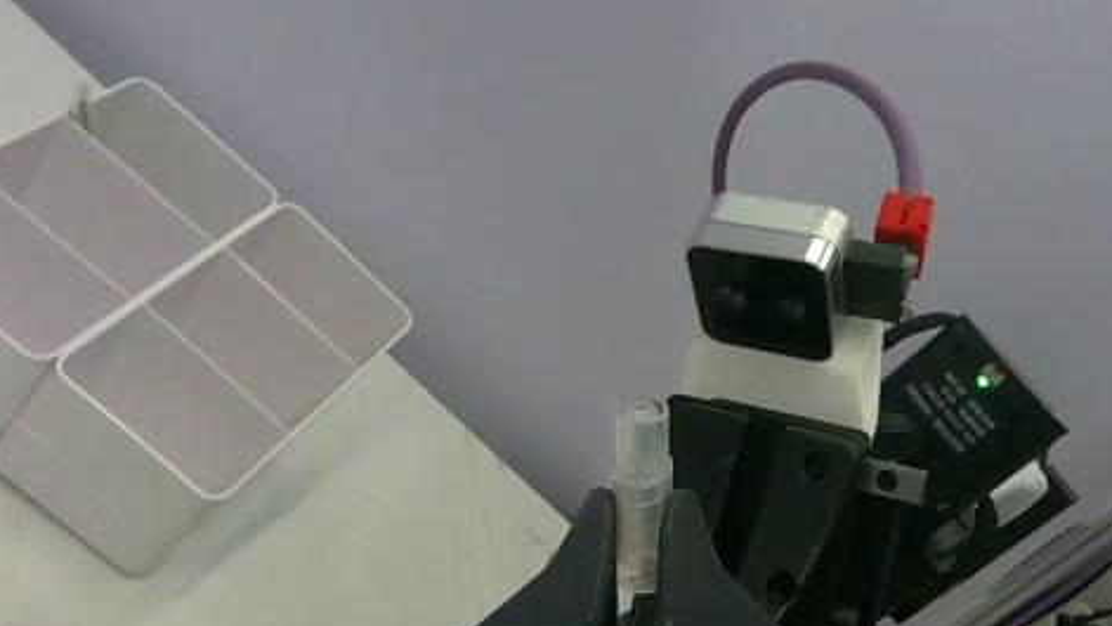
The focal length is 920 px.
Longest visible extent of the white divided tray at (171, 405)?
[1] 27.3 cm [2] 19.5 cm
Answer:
[2]
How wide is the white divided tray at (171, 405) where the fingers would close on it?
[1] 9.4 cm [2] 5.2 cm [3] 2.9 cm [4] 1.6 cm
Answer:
[1]
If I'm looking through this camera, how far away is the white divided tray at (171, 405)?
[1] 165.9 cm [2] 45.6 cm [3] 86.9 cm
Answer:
[2]
